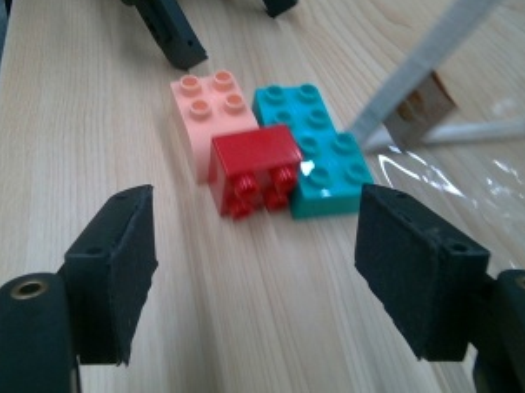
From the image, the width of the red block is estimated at 37 millimetres.
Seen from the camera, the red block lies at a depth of 140 millimetres.
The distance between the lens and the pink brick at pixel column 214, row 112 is 169 millimetres.
